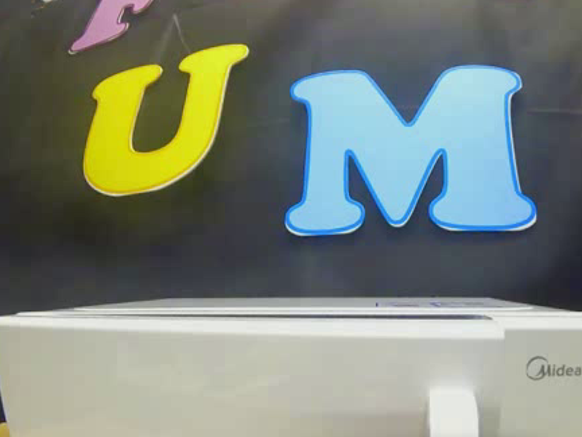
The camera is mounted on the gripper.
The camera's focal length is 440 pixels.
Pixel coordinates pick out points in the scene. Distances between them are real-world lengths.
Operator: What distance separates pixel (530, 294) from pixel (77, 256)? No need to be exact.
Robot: The vector from pixel (530, 294) to pixel (77, 256) has a length of 693 mm.
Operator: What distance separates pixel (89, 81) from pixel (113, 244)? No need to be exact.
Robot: The vector from pixel (89, 81) to pixel (113, 244) has a length of 441 mm.
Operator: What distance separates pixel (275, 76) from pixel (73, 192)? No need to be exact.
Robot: The vector from pixel (275, 76) to pixel (73, 192) has a length of 404 mm.
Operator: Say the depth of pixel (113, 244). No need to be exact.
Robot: The estimated depth of pixel (113, 244) from the camera is 676 mm.
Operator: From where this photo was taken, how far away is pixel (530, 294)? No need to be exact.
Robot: The depth of pixel (530, 294) is 482 mm.
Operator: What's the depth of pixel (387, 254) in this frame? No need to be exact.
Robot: Seen from the camera, pixel (387, 254) lies at a depth of 550 mm.
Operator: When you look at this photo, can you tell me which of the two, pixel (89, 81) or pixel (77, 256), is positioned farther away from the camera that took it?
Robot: Ranking pixel (89, 81) and pixel (77, 256) by depth, the farther comes out as pixel (89, 81).
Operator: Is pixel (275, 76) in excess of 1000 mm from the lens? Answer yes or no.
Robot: No
